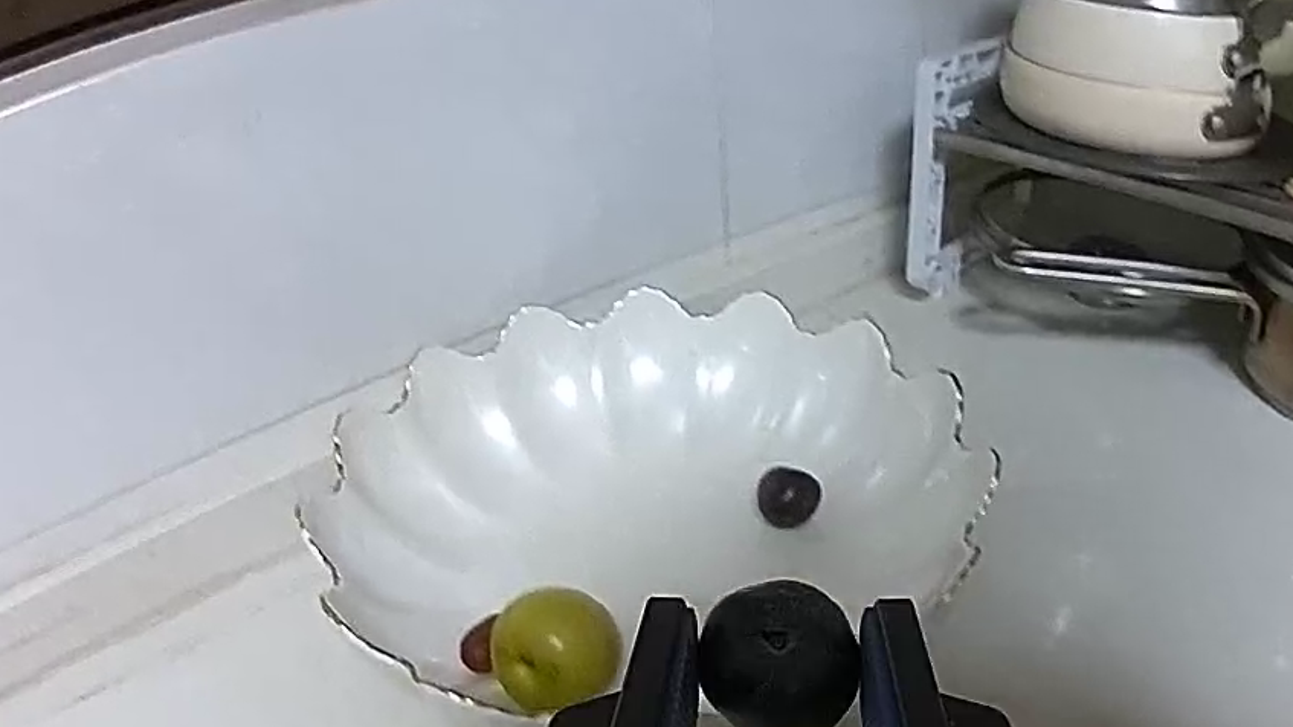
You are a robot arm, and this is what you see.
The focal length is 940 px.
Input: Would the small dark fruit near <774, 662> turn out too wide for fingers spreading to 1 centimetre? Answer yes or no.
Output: Yes.
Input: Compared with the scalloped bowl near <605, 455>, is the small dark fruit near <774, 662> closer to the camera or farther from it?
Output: Closer.
